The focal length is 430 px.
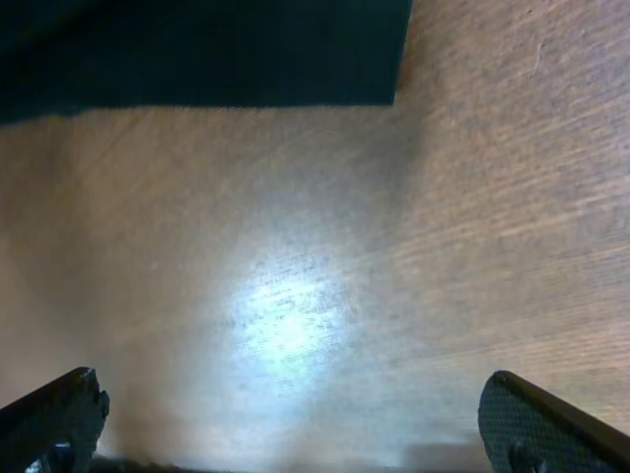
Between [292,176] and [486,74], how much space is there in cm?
7.9

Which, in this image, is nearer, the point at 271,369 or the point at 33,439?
the point at 33,439

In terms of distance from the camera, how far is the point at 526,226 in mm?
141

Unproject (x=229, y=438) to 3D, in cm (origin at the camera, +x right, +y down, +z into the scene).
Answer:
(-6.5, 15.2, 31.7)

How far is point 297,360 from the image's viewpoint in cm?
23.2

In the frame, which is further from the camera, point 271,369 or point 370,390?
point 271,369

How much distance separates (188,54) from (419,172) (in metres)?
0.100

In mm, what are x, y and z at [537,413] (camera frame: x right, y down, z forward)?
(39, 31, 77)

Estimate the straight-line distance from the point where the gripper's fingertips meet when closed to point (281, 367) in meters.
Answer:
0.152

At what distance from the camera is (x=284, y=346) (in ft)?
0.754

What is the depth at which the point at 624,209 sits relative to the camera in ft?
0.416

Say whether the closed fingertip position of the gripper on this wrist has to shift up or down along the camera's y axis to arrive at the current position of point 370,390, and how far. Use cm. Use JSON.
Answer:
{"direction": "down", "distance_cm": 4.3}

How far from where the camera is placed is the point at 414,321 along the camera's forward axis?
18.1 centimetres

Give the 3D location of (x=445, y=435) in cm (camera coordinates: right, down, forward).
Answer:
(6.3, 9.6, 20.8)

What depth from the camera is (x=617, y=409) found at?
0.160m

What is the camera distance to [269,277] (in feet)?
0.685

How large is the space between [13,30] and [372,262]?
202 mm

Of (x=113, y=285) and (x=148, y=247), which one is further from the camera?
(x=113, y=285)

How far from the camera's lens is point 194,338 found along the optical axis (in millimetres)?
268

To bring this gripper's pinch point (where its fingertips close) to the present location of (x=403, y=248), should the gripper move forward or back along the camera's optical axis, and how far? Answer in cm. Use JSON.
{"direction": "forward", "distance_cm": 7.2}

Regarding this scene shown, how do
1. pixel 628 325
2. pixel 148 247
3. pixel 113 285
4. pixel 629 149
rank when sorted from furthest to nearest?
pixel 113 285 > pixel 148 247 > pixel 628 325 > pixel 629 149

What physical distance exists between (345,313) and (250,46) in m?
0.119

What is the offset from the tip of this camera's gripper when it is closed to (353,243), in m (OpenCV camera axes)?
(0.021, -0.032, 0.081)

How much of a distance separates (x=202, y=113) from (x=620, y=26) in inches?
5.52

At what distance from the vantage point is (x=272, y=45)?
0.486 ft

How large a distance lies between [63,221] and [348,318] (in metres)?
0.202

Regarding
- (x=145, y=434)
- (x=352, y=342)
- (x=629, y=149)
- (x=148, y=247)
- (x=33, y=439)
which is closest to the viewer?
(x=33, y=439)
